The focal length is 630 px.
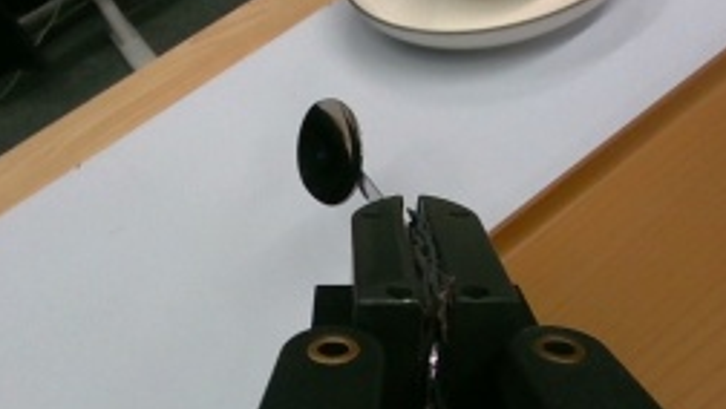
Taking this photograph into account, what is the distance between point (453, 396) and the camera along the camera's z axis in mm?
82

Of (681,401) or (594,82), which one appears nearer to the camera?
(681,401)

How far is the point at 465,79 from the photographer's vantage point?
1.165 ft

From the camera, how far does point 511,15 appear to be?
1.213 feet

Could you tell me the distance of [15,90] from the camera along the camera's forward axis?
1.754 meters

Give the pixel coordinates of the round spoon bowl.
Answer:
[326, 151]

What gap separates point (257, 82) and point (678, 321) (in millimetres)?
278

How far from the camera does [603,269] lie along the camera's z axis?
0.255 metres

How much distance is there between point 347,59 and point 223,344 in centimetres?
19.8

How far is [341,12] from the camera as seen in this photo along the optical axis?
42.6 centimetres

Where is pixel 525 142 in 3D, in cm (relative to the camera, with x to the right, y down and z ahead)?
(8.1, -3.1, 31.4)

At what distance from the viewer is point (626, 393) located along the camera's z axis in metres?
0.066

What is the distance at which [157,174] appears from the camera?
0.368 meters

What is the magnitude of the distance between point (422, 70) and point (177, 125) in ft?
0.510

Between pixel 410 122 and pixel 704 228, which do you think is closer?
pixel 704 228

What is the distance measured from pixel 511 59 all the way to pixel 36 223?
0.960 feet

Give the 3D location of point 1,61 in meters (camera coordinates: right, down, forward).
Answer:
(-0.926, -0.364, 1.590)

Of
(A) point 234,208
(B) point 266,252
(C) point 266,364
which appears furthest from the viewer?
(A) point 234,208
